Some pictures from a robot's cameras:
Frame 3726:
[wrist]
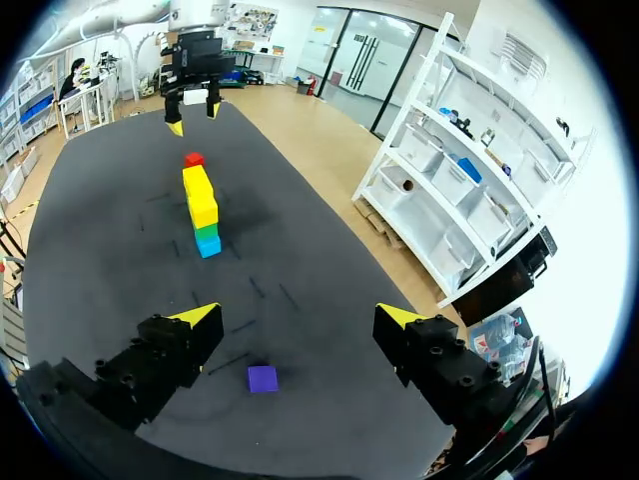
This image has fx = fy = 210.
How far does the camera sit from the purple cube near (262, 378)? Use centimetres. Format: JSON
{"estimate_cm": 18.1}

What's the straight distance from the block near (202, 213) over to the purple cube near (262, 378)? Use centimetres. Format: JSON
{"estimate_cm": 19.7}

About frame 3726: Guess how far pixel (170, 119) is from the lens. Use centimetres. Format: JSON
{"estimate_cm": 26.4}

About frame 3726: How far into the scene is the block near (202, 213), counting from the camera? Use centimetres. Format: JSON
{"estimate_cm": 22.7}

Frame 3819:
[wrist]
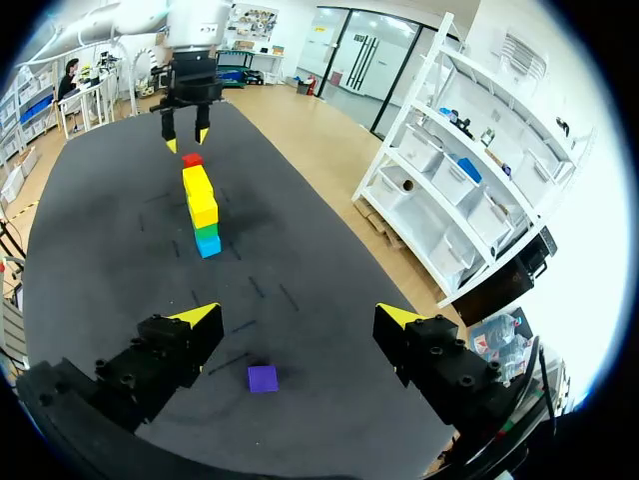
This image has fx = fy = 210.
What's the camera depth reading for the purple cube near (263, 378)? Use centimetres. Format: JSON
{"estimate_cm": 18.1}

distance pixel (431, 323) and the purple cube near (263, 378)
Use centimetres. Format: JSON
{"estimate_cm": 18.7}

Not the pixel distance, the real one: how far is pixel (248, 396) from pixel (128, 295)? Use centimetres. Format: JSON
{"estimate_cm": 20.4}

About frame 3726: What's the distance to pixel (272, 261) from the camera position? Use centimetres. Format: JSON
{"estimate_cm": 31.5}

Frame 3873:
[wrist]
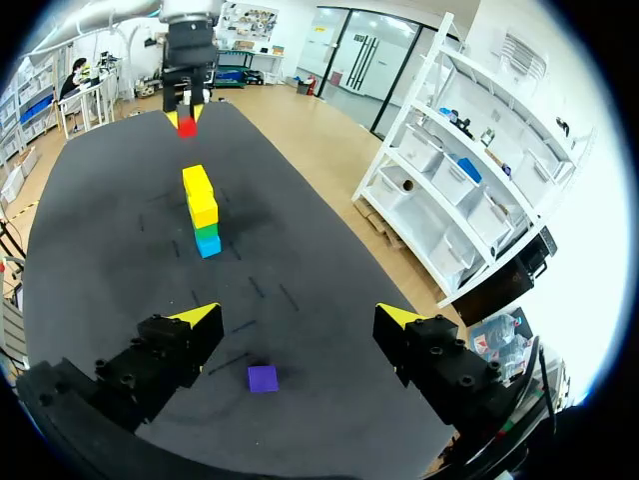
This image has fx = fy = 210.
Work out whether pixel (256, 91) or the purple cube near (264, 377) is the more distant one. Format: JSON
{"estimate": "pixel (256, 91)"}

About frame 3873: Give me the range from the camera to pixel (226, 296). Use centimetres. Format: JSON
{"estimate_cm": 25.8}

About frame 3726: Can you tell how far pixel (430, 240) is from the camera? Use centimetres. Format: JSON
{"estimate_cm": 142.9}

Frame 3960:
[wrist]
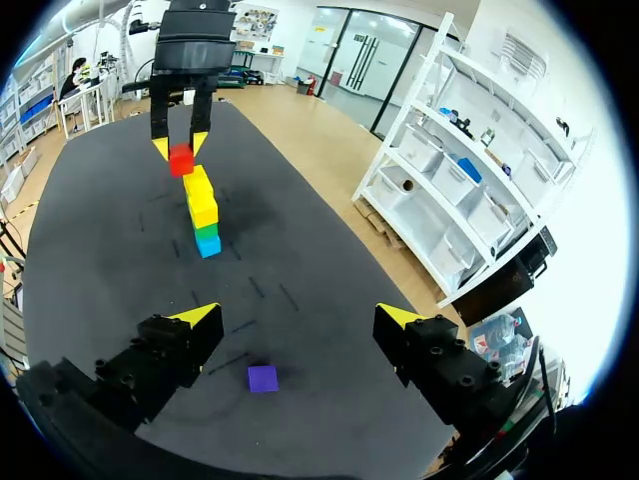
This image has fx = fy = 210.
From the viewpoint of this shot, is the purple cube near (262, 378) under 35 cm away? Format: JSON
{"estimate": true}

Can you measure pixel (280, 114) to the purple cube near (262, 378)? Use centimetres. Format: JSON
{"estimate_cm": 285.1}

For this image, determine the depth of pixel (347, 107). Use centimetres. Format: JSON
{"estimate_cm": 312.6}

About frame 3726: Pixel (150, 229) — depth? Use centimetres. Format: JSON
{"estimate_cm": 27.5}

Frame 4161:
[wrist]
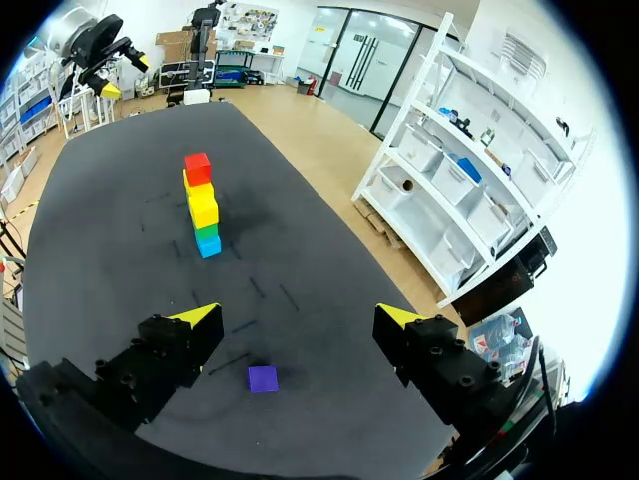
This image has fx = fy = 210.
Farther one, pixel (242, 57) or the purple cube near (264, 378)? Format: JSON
{"estimate": "pixel (242, 57)"}

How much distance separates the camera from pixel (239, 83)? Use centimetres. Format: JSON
{"estimate_cm": 283.0}

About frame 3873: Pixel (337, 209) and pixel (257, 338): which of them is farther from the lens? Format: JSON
{"estimate": "pixel (337, 209)"}

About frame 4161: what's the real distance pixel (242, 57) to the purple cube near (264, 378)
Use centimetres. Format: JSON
{"estimate_cm": 410.5}

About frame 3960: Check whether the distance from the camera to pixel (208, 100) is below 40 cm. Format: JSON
{"estimate": true}

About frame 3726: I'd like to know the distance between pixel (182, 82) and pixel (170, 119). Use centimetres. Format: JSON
{"estimate_cm": 6.8}

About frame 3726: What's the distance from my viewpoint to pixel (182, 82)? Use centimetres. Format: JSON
{"estimate_cm": 23.4}

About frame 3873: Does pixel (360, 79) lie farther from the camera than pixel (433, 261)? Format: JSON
{"estimate": true}

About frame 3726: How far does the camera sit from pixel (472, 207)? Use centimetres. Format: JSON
{"estimate_cm": 109.6}

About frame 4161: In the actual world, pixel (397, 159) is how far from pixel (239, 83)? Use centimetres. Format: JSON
{"estimate_cm": 312.4}

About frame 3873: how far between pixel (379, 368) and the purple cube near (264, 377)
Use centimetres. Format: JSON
{"estimate_cm": 17.2}

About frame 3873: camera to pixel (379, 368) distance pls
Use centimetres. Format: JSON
{"estimate_cm": 24.8}

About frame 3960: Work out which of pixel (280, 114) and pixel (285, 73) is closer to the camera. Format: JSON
{"estimate": "pixel (280, 114)"}

